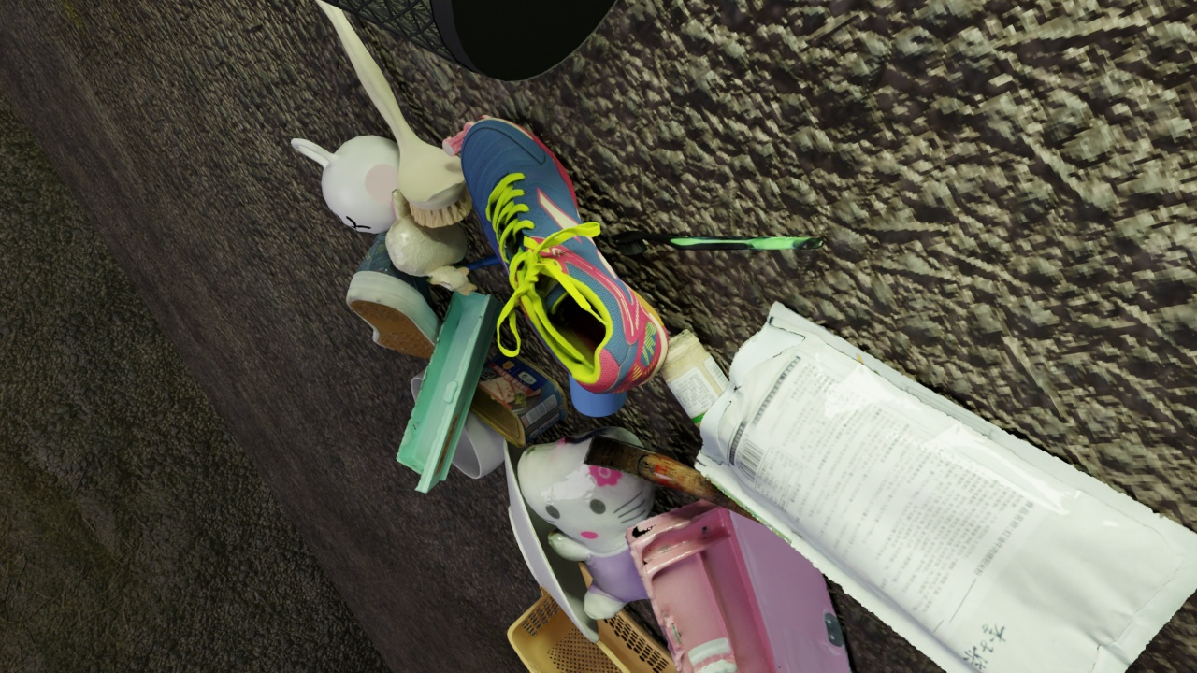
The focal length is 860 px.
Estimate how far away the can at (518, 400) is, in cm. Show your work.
Edge pixels: (490, 360), (562, 419)
Actual span ≈ 9.4 cm
Span in the image = √((562 − 490)² + (419 − 360)²) = 93 px
Depth = focal length × actual span ÷ span in the image = 860 × 9.4 ÷ 93 = 86.9 cm
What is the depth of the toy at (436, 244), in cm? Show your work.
Edge pixels: (385, 236), (476, 287)
Actual span ≈ 9.6 cm
Span in the image = √((476 − 385)² + (287 − 236)²) = 104 px
Depth = focal length × actual span ÷ span in the image = 860 × 9.6 ÷ 104 = 79.4 cm
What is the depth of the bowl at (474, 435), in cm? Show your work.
Edge pixels: (410, 383), (504, 461)
Actual span ≈ 13.5 cm
Span in the image = √((504 − 410)² + (461 − 383)²) = 122 px
Depth = focal length × actual span ÷ span in the image = 860 × 13.5 ÷ 122 = 95.2 cm
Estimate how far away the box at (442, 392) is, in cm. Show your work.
Edge pixels: (483, 294), (417, 491)
Actual span ≈ 19.7 cm
Span in the image = √((483 − 417)² + (491 − 294)²) = 208 px
Depth = focal length × actual span ÷ span in the image = 860 × 19.7 ÷ 208 = 81.5 cm
